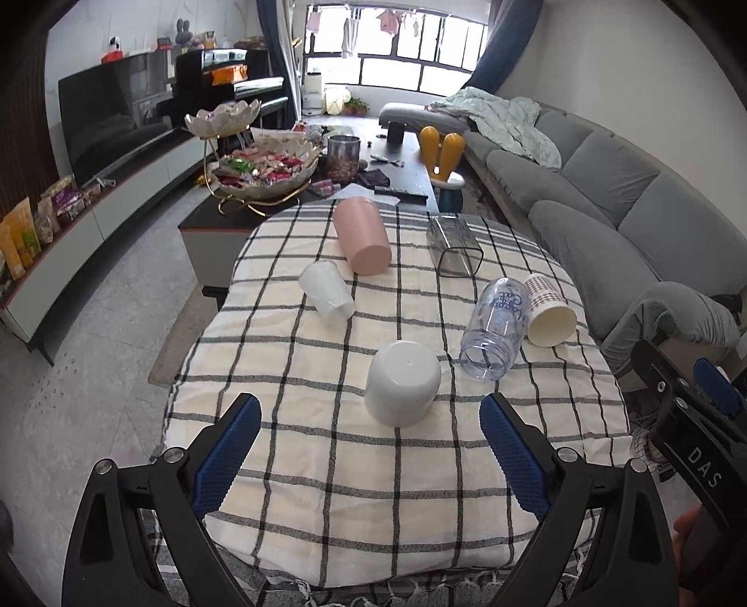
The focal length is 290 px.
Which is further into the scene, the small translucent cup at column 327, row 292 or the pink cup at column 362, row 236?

The pink cup

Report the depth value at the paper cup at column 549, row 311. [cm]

Approximately 30.7 centimetres

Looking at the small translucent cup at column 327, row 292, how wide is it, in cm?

Approximately 4.5 centimetres

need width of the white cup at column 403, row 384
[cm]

Approximately 6.1 centimetres

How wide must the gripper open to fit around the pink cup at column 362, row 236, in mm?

Approximately 67 millimetres

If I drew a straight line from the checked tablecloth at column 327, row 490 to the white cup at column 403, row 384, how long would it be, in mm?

Approximately 116 millimetres

